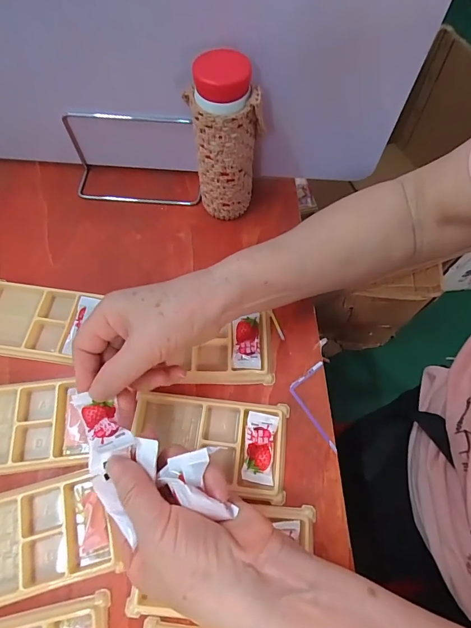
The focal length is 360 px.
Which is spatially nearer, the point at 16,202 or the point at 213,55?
the point at 213,55

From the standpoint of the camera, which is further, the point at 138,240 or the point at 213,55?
the point at 138,240

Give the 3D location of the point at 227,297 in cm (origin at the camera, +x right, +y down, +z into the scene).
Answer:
(-0.6, -1.2, 26.5)

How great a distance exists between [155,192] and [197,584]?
38.6 centimetres

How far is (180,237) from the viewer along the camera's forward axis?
412 mm

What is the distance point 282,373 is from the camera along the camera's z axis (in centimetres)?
34.9

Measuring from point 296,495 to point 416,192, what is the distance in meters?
0.279

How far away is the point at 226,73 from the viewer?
286 mm

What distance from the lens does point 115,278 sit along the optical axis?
401 mm

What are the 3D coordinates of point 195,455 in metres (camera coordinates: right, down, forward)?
(-0.027, 0.097, 0.250)

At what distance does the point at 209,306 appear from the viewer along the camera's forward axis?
0.259m

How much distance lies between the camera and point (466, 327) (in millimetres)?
995

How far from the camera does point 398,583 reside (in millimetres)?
441

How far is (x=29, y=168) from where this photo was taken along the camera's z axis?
0.448m

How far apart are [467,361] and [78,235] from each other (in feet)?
1.431

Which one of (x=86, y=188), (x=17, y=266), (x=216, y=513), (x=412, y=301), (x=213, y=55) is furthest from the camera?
(x=412, y=301)

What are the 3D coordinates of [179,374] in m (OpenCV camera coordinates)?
(-0.044, 0.047, 0.286)

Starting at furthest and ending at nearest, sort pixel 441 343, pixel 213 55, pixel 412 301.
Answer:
pixel 441 343, pixel 412 301, pixel 213 55

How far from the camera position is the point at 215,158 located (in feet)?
1.133

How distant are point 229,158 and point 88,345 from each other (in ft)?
0.700

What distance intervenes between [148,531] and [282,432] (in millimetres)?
143

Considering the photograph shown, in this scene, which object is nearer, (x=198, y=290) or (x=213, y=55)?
(x=198, y=290)

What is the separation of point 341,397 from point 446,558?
683mm
